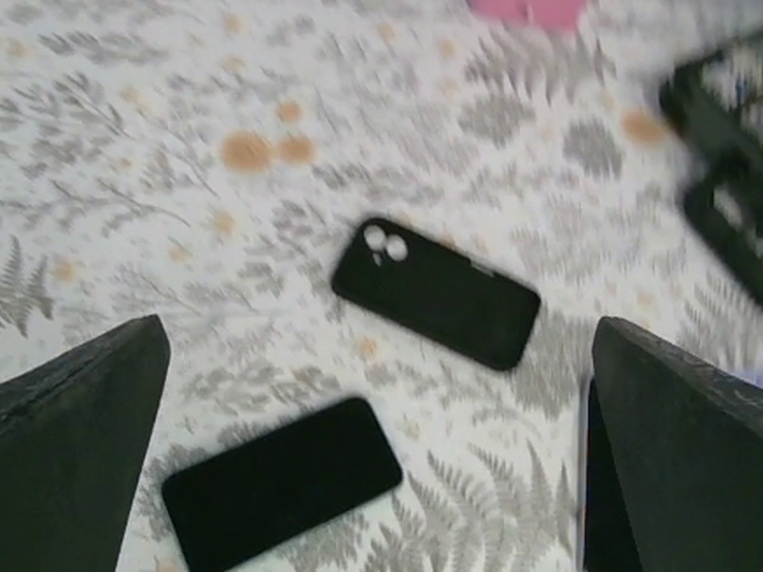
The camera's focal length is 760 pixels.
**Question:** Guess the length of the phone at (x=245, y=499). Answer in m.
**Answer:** 0.143 m

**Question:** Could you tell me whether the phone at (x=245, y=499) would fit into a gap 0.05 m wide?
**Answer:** Nope

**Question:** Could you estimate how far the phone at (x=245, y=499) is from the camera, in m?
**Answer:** 0.469 m

